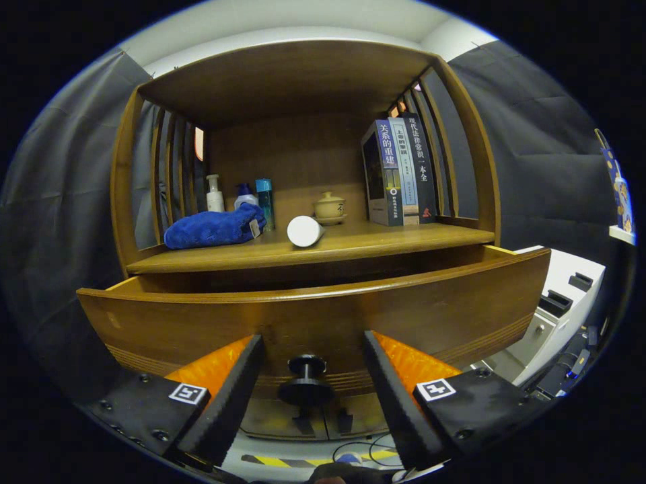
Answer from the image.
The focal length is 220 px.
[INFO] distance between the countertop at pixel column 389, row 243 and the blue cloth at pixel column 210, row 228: 29 centimeters.
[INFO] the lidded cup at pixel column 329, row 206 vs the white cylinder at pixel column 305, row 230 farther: The lidded cup.
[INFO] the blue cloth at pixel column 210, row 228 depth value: 35 centimeters.
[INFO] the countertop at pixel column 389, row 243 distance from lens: 27 centimeters.
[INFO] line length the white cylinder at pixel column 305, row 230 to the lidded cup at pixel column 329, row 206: 25 centimeters.
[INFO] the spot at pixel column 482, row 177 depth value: 25 centimeters.
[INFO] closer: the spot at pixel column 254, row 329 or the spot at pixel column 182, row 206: The spot at pixel column 254, row 329.
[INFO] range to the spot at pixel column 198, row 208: 50 centimeters.
